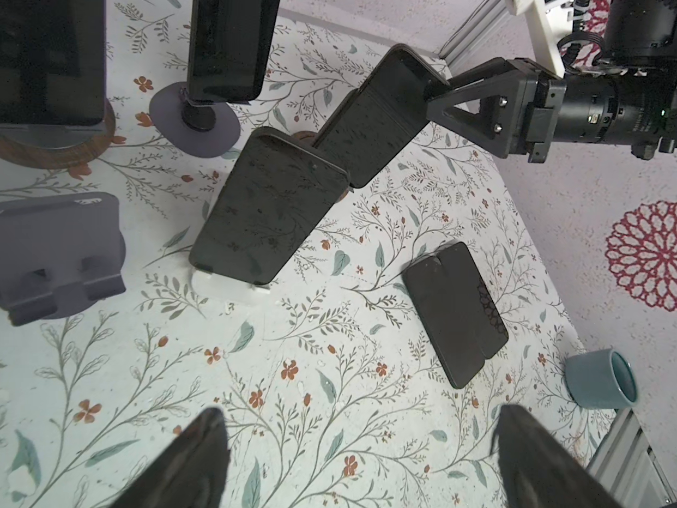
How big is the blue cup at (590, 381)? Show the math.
Real size ≈ 9.7 cm
Edge pixels: (566, 386), (632, 375)
Size in pixels = sqrt((632 - 566)^2 + (386 - 375)^2) = 67 px
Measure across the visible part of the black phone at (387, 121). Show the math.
Real size ≈ 6.9 cm
Edge pixels: (353, 91), (409, 141)
Size in pixels = sqrt((409 - 353)^2 + (141 - 91)^2) = 75 px
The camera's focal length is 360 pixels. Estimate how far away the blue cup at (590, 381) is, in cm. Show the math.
Distance = focal length * real size / size in pixels = 360 * 9.7 / 67 = 52.1 cm
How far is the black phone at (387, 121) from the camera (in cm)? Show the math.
Distance = focal length * real size / size in pixels = 360 * 6.9 / 75 = 33.1 cm
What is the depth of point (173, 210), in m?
0.327
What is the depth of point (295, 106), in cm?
47.0
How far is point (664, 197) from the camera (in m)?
0.600
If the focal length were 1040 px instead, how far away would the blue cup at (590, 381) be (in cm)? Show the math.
Distance = focal length * real size / size in pixels = 1040 * 9.7 / 67 = 150.6 cm
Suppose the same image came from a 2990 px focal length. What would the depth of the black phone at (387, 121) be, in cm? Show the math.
Distance = focal length * real size / size in pixels = 2990 * 6.9 / 75 = 275.1 cm
